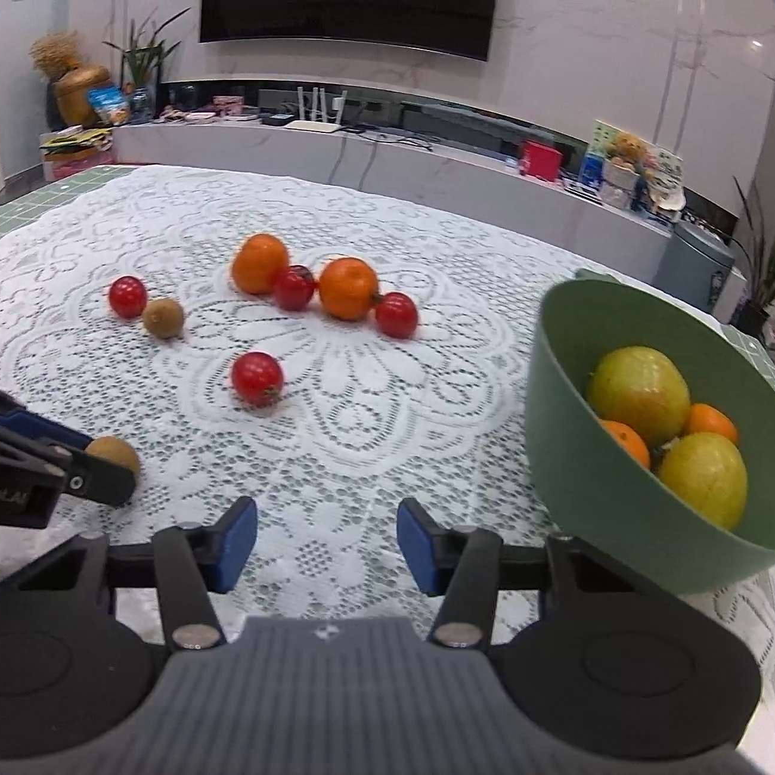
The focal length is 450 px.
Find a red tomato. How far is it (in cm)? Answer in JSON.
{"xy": [257, 372], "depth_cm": 23.3}
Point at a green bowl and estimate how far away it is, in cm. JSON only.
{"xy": [595, 490], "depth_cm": 14.5}
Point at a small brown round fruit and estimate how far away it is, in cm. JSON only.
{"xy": [164, 316], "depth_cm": 26.8}
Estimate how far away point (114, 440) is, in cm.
18.8
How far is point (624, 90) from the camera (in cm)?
106.6
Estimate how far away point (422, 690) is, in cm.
4.2
